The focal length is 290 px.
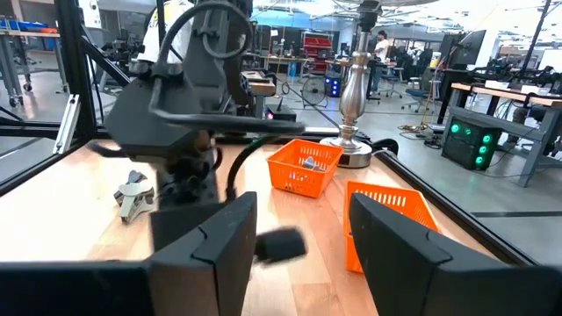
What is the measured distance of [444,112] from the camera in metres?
3.662

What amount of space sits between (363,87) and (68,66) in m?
0.661

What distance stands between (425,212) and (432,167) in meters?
2.871

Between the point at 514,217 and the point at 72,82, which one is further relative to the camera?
the point at 514,217

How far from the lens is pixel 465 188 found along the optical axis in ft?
8.179

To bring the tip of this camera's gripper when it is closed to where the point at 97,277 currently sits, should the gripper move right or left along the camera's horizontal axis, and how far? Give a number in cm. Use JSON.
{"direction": "left", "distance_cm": 3.3}

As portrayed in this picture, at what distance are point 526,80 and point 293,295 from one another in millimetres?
3678

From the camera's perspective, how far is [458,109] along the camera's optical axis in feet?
10.287

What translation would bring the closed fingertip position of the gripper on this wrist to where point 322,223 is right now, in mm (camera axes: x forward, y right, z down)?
(319, 54, 79)

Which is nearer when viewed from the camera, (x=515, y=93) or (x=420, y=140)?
(x=515, y=93)

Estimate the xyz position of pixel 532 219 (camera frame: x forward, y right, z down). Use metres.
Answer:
(2.090, 1.869, 0.452)

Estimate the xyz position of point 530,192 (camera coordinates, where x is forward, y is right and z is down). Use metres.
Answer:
(2.506, 2.226, 0.309)

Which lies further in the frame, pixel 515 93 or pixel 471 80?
pixel 471 80

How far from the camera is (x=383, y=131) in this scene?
11.703 ft

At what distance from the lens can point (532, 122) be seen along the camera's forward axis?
2.766m

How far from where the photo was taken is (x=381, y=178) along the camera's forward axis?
0.599 metres

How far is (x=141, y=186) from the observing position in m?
0.414

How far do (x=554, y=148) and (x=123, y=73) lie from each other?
3.907m

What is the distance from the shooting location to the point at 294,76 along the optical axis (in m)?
4.168

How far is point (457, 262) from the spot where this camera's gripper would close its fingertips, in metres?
0.058

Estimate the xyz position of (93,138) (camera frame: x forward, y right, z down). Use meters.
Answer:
(0.702, -0.459, -0.048)

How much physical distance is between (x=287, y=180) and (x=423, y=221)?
0.222 metres

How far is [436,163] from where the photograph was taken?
3028 mm

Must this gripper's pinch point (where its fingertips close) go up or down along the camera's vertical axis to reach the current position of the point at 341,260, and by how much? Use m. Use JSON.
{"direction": "down", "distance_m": 0.108}

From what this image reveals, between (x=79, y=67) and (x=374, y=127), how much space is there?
346.5 centimetres

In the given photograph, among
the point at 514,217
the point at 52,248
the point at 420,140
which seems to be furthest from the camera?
the point at 420,140

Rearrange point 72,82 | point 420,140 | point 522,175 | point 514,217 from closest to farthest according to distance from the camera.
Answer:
point 72,82, point 514,217, point 522,175, point 420,140
